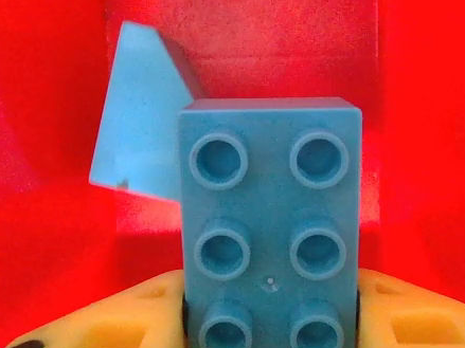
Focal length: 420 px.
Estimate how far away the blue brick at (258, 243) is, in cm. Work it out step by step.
Physical size ~ 3.1 cm
Edges: (182, 243), (358, 243)
Apparent size = 358 - 182 = 176 px
Depth = focal length * physical size / apparent size = 420 * 3.1 / 176 = 7.4 cm
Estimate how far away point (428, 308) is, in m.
0.071
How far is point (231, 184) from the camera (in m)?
0.067
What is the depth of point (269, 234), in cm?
7.2
